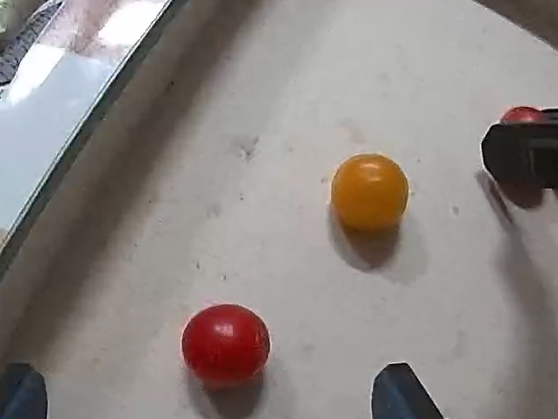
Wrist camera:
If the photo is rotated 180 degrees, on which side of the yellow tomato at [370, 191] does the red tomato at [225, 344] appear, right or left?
right
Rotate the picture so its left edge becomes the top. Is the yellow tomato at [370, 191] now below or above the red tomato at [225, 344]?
below
